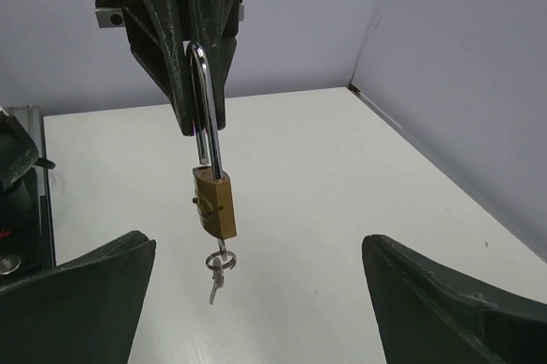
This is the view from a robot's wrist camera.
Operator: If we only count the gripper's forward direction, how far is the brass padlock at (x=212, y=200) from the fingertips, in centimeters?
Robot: Close to 1 cm.
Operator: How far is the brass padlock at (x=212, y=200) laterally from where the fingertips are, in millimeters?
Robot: 18 mm to the left, more or less.
